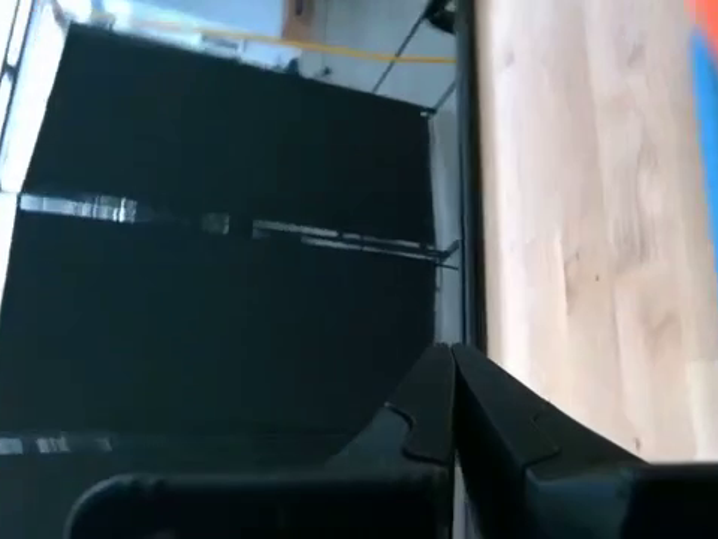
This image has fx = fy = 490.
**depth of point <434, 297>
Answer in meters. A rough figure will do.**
2.3

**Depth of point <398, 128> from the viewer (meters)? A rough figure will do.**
2.5

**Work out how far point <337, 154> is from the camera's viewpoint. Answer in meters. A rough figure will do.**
2.4

